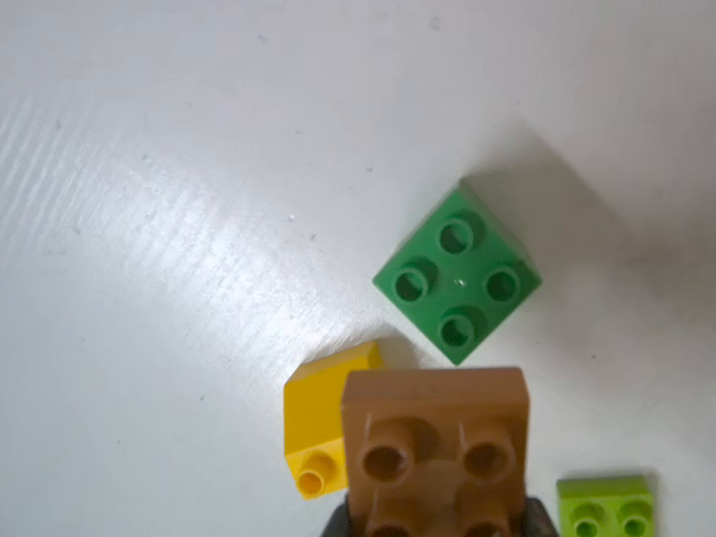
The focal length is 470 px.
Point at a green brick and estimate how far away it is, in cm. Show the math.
Position in the image: (461, 275)
Edges: (412, 321), (505, 229)
Span in pixels = √((505 − 412)² + (321 − 229)²) = 131 px
Physical span ≈ 3.2 cm
Depth = focal length × physical span ÷ span in pixels = 470 × 3.2 ÷ 131 = 11.5 cm
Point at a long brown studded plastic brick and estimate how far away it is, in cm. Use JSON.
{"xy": [433, 425], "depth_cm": 8.4}
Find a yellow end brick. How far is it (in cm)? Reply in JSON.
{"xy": [313, 390], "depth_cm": 15.6}
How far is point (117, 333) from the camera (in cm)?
17.4
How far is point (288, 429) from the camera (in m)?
0.151
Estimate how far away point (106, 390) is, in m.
0.179
